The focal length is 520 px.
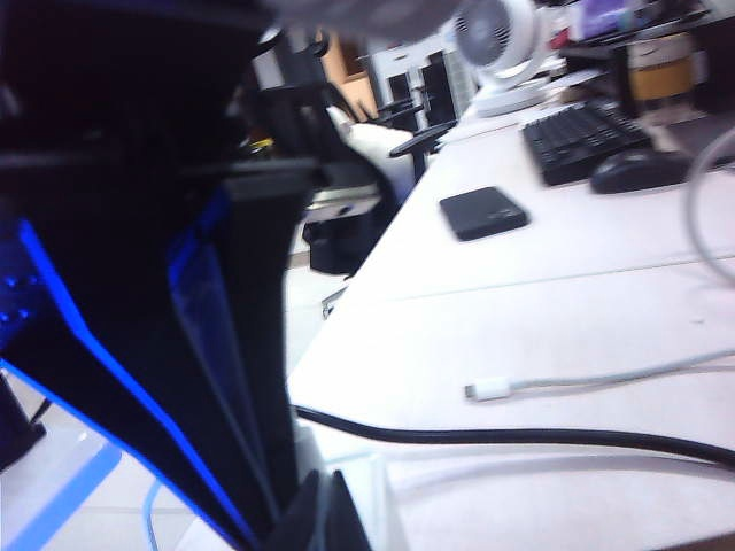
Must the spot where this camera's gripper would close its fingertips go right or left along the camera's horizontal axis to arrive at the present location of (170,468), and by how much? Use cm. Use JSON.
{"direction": "left", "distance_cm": 3.3}

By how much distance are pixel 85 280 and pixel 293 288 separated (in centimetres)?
269.2

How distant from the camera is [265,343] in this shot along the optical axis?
114mm

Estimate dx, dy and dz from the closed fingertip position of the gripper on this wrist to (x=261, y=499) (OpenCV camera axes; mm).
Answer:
(-13, 7, 6)

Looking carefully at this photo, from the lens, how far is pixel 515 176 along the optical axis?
2.531 ft

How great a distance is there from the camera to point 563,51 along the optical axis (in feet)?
4.089

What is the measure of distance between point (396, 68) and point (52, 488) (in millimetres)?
5825

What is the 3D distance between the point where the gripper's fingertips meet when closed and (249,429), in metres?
0.021

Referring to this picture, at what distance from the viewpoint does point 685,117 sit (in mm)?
798

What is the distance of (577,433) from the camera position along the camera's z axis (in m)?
0.253

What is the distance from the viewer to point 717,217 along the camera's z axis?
45.9 cm

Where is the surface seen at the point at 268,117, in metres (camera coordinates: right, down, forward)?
(-0.352, -0.519, 1.740)

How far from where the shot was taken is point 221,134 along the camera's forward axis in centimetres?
13.3

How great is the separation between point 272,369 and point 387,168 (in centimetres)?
171.7

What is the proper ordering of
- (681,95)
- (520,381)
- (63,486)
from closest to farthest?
(520,381) → (63,486) → (681,95)

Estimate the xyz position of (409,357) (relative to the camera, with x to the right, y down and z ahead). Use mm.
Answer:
(25, 61, 377)

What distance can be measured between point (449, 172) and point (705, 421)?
70.9 cm

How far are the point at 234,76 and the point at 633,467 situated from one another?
0.231m

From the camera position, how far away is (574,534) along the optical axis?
0.215 meters

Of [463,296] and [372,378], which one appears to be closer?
[372,378]

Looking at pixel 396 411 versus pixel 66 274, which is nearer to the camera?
pixel 66 274

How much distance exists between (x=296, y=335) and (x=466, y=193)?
1.609m

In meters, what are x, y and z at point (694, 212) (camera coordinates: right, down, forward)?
(0.292, -0.056, 0.479)

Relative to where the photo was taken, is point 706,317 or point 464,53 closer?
point 706,317

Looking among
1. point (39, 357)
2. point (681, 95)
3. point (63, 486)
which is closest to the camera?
point (39, 357)

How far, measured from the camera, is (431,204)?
74.6cm

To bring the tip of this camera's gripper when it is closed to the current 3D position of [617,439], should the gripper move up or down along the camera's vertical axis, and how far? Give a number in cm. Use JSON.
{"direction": "down", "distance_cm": 4.0}
